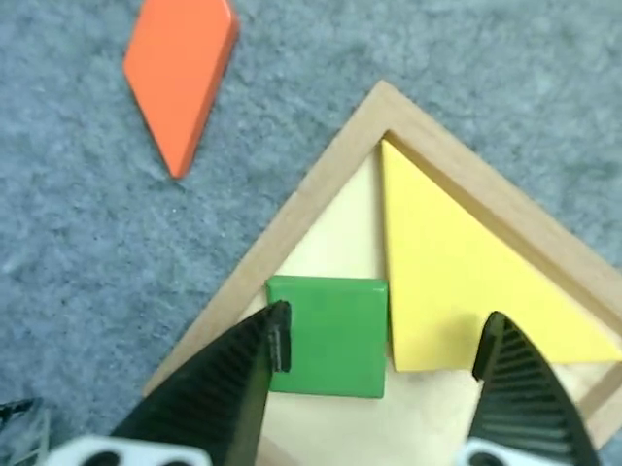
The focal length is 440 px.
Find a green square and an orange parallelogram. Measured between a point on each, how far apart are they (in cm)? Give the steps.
Green square: pixel (330, 335), depth ≈ 13.0 cm
Orange parallelogram: pixel (180, 73), depth ≈ 12.2 cm
Gap in the image plane ≈ 8.6 cm
Depth gap = 13.0 - 12.2 = 0.8 cm
Distance = √(gap in the image plane² + depth gap²) = √(8.6² + 0.8²) = 8.6 cm
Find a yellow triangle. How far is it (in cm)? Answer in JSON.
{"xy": [457, 282], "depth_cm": 12.7}
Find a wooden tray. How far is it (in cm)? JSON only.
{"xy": [293, 223], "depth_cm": 12.9}
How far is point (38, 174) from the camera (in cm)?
13.9
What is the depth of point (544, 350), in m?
0.129
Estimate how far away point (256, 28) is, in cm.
12.9
